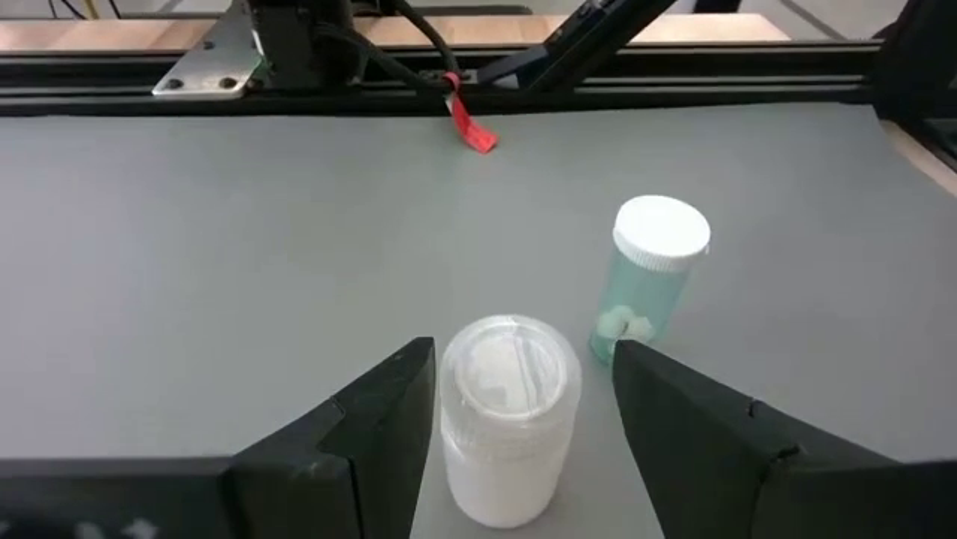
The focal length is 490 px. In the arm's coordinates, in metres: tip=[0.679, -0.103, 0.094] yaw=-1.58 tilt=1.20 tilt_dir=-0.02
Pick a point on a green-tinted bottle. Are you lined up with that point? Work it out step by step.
Green-tinted bottle: pixel (649, 282)
Spot straight below the gripper: (527, 362)
Gap right in the picture ≈ 0.038 m
Gap up in the picture ≈ 0.034 m
Picture right, in the arm's axes = (cos(yaw), sin(yaw)) = (cos(-1.58), sin(-1.58)) = (-0.009, -1.000)
Picture up, in the arm's axes = (-sin(yaw), cos(yaw)) = (1.000, -0.009)
Move = gap right × picture right + gap up × picture up = 0.038 × (-0.009, -1.000) + 0.034 × (1.000, -0.009) = (0.034, -0.038) m
New position = tip + move = (0.679, -0.103) + (0.034, -0.038) = (0.713, -0.141) m
Distance to move = √(0.034² + (-0.038)²) = 0.051 m
Lined up (within 0.02 m)? 0.051 ≥ 0.02, so no
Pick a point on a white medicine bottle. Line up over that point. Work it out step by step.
White medicine bottle: pixel (509, 427)
Spot straight below the gripper: (527, 362)
Gap right in the picture ≈ -0.005 m
Gap up in the picture ≈ -0.014 m
Picture right, in the arm's axes = (cos(yaw), sin(yaw)) = (cos(-1.58), sin(-1.58)) = (-0.009, -1.000)
Picture up, in the arm's axes = (-sin(yaw), cos(yaw)) = (1.000, -0.009)
Move = gap right × picture right + gap up × picture up = -0.005 × (-0.009, -1.000) + (-0.014) × (1.000, -0.009) = (-0.014, 0.005) m
New position = tip + move = (0.679, -0.103) + (-0.014, 0.005) = (0.665, -0.098) m
Distance to move = √((-0.014)² + 0.005²) = 0.015 m
Lined up already (within 0.02 m)? 0.015 < 0.02, so yes
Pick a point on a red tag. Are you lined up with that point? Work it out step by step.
Red tag: pixel (477, 135)
Spot straight below the gripper: (527, 362)
Gap right in the picture ≈ -0.014 m
Gap up in the picture ≈ 0.177 m
Picture right, in the arm's axes = (cos(yaw), sin(yaw)) = (cos(-1.58), sin(-1.58)) = (-0.009, -1.000)
Picture up, in the arm's axes = (-sin(yaw), cos(yaw)) = (1.000, -0.009)
Move = gap right × picture right + gap up × picture up = -0.014 × (-0.009, -1.000) + 0.177 × (1.000, -0.009) = (0.177, 0.012) m
New position = tip + move = (0.679, -0.103) + (0.177, 0.012) = (0.856, -0.091) m
Distance to move = √(0.177² + 0.012²) = 0.177 m
Lined up (within 0.02 m)? 0.177 ≥ 0.02, so no
